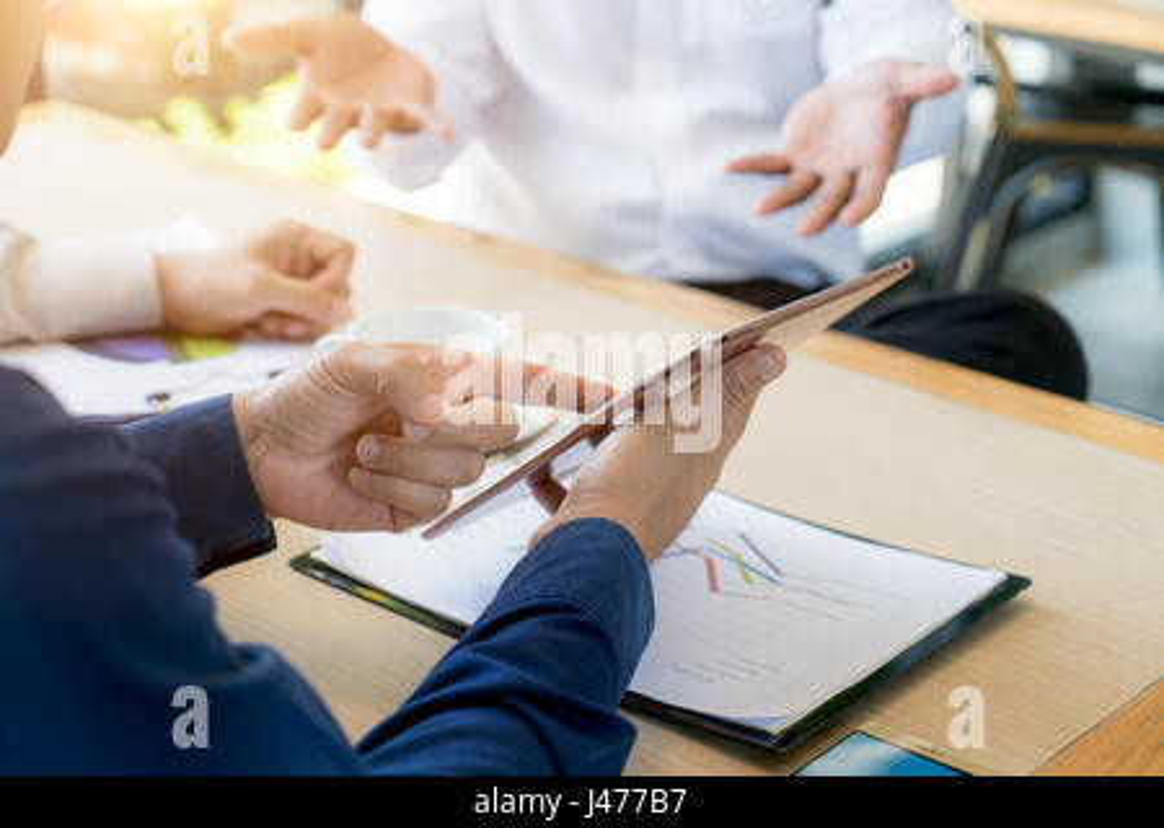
The surface at (177, 679) appears at a camera distance of 648 millimetres.
The distance from the camera to the digital tablet is 835 millimetres.
The camera is separated from the surface at (684, 635) by 873 millimetres.
Given the smartphone and the open binder, the farther one from the lens is the open binder.
The camera sees the surface at (790, 448) at a depth of 1051 millimetres.
The distance from the camera to the surface at (681, 648) is 864 millimetres.
The digital tablet located at (689, 368) and the smartphone located at (875, 759) sit about 168 millimetres from each other.
